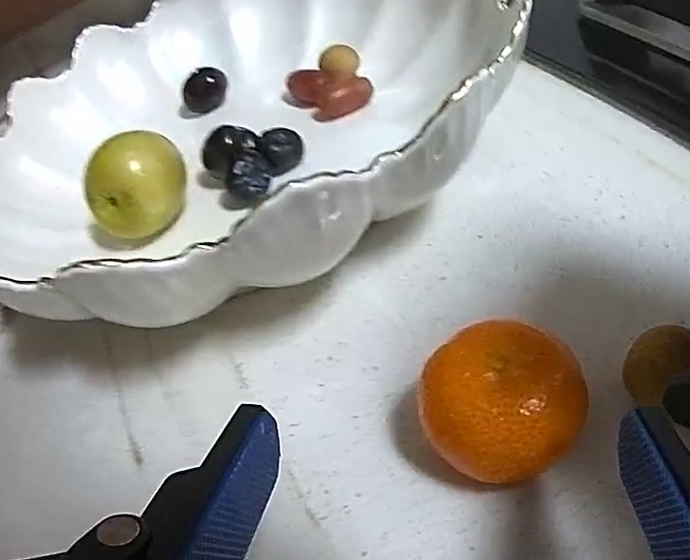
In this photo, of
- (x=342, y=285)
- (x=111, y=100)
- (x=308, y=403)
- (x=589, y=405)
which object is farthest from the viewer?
(x=111, y=100)

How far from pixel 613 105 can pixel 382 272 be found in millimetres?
147

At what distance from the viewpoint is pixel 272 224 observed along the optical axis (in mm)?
158

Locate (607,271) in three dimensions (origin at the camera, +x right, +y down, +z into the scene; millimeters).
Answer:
(92, -3, 196)

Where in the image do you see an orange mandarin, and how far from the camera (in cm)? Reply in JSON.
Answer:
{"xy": [504, 400], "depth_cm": 14.0}

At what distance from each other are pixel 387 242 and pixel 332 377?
64 mm

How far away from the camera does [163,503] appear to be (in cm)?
9.0

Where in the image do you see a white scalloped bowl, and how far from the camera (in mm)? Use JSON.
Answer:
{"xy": [436, 143], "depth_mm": 179}

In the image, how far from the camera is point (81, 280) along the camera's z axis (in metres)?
0.160

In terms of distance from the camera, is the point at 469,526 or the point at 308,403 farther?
the point at 308,403

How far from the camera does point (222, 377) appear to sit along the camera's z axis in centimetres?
21.4

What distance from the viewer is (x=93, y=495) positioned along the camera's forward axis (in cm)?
19.3

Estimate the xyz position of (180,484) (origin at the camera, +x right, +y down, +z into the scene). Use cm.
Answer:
(-2.9, 3.4, 9.5)

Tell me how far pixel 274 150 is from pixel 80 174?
0.126 m

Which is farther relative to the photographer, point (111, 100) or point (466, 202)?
point (111, 100)

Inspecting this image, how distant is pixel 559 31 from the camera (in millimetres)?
317

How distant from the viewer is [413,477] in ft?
0.550

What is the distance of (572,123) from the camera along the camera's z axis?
25.8 centimetres

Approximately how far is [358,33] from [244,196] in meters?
0.146

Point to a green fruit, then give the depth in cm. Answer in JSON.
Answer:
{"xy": [136, 184], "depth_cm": 24.2}
